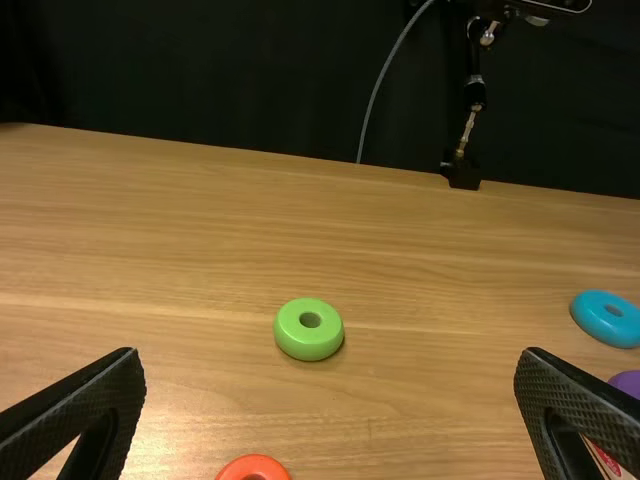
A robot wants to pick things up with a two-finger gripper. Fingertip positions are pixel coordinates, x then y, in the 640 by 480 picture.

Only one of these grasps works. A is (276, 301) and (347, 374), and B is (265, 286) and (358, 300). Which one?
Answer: A

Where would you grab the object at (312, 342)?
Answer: [[259, 327], [355, 344]]

